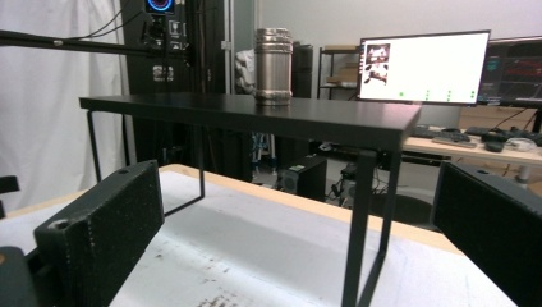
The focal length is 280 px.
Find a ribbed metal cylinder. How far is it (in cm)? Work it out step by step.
Pixel: (274, 49)
Endpoints: (256, 66), (290, 66)
Size in the image = 290 - 256 = 34 px
Actual size ~ 3.7 cm
Depth = focal length * actual size / size in the image = 280 * 3.7 / 34 = 30.5 cm
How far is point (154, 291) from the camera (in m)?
0.328
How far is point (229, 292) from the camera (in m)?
0.328
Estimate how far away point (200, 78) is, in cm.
143.7
